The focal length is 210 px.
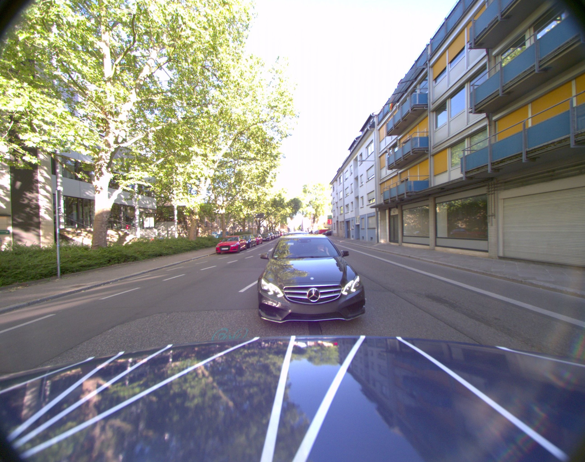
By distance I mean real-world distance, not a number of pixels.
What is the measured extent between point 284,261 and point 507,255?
31.7 feet

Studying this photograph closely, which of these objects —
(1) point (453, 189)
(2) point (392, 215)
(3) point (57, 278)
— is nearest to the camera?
(3) point (57, 278)

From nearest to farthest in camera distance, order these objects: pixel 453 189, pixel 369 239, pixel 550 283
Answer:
pixel 550 283, pixel 453 189, pixel 369 239

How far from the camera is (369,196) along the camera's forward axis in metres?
24.3

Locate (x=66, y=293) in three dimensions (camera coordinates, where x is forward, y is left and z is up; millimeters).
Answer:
(6405, 7083, -1882)

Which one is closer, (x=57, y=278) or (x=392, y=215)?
(x=57, y=278)

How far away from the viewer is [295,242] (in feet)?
17.1

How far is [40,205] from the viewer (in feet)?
44.4

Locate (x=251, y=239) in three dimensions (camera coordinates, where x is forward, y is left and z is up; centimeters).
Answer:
(2183, 453, -60)

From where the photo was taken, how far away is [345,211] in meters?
36.2

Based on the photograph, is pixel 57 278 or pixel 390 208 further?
pixel 390 208

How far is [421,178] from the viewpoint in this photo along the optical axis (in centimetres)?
1416

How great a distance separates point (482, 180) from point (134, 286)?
1432 centimetres

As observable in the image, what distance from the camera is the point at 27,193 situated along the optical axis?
1287cm

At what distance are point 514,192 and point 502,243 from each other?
213cm

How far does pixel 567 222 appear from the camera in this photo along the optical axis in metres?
6.60

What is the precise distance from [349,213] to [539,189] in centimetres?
2603

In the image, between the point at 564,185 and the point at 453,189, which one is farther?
the point at 453,189

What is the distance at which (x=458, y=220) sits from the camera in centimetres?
1673

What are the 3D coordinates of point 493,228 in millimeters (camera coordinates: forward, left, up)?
(8975, -8754, 193)

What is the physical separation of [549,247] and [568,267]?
0.79 meters

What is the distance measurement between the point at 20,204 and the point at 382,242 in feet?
89.3

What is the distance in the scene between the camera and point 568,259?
21.7 feet
